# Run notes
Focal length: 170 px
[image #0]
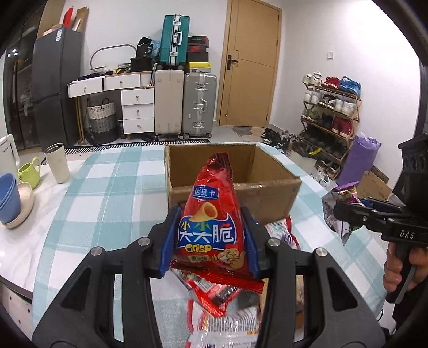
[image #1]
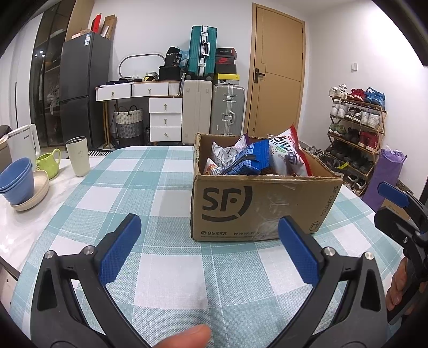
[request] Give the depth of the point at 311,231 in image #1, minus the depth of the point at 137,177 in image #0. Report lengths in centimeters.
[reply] -18.4
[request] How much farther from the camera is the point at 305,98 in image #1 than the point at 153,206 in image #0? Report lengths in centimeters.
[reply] 218.6
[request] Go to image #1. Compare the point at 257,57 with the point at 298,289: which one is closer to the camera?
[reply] point at 298,289
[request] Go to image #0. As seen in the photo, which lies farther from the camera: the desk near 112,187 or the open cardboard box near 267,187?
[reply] desk
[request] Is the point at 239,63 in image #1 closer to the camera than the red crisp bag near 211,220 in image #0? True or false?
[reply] False
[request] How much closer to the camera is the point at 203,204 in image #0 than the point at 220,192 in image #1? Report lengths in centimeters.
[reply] 11.4
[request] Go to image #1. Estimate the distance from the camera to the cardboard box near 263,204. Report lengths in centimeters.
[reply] 22.4
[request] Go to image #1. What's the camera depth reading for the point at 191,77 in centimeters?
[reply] 186.1
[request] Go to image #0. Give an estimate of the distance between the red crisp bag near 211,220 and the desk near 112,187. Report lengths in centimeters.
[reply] 39.6
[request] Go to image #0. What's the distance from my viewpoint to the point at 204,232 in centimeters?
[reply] 9.6
